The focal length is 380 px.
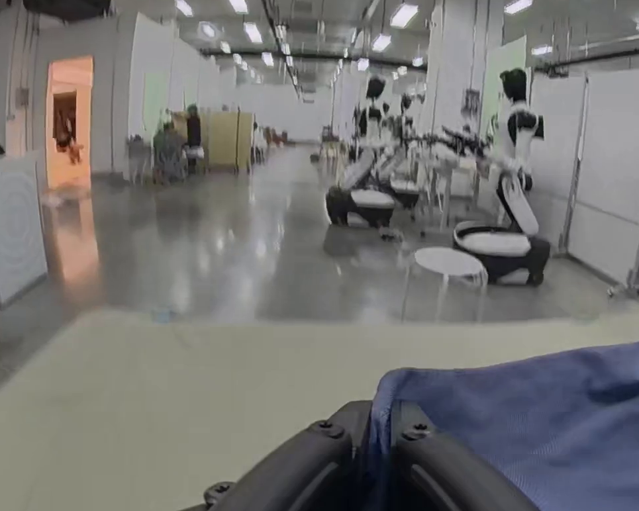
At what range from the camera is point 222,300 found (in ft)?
7.469

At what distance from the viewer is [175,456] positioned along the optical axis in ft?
1.781

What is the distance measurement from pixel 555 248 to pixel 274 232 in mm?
2870

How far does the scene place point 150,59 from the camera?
6336mm

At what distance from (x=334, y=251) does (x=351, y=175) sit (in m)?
1.050

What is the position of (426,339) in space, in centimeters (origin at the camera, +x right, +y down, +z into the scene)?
(27.4, 22.1, 93.7)

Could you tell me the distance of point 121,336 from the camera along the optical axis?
884 mm

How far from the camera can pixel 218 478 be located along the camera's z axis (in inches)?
19.96

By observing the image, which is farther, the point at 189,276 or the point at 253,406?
the point at 189,276

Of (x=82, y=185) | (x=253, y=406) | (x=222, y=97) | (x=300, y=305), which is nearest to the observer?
(x=253, y=406)

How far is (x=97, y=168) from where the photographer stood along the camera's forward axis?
20.831 ft

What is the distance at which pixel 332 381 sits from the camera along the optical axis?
0.765 meters

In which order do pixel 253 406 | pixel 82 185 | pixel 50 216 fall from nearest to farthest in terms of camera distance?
pixel 253 406, pixel 50 216, pixel 82 185

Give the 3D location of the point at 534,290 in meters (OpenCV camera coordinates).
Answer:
(1.553, 0.267, 2.431)

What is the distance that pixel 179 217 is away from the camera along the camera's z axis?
14.007 ft

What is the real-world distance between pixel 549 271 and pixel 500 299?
3.073 feet

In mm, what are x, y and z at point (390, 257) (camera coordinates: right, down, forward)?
(590, 21, 3102)

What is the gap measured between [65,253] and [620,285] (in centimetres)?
465.4

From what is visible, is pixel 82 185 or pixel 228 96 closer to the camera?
pixel 82 185

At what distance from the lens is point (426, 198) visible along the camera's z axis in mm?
5200

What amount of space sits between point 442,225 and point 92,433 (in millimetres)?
4001

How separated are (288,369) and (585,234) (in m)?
3.249
